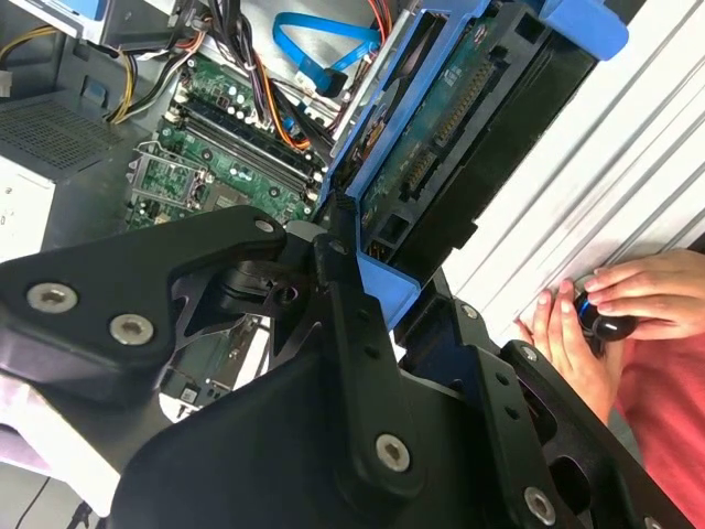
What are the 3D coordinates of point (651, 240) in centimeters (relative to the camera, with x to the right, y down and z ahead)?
(32.7, -2.2, 47.0)

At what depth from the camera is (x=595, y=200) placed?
1.486 ft

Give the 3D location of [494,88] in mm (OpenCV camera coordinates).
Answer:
(35, -42, 105)

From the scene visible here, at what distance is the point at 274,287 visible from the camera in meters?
0.12

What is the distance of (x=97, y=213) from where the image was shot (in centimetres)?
41.0

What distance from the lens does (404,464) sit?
0.215 feet

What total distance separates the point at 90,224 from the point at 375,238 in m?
0.37

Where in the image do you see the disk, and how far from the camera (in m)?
(441, 144), 0.116 m

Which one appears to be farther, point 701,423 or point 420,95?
point 701,423

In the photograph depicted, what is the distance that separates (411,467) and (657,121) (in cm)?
47.7

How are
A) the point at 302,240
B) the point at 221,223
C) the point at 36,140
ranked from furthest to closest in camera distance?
the point at 36,140 > the point at 302,240 > the point at 221,223

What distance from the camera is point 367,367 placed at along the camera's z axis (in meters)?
0.08

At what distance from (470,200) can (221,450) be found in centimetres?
8.8

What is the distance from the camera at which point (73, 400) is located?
6.6 centimetres

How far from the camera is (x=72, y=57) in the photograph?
410 millimetres

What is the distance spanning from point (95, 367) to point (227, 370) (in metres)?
0.41

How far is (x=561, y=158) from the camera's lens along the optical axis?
0.43 metres

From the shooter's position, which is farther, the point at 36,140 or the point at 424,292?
the point at 36,140
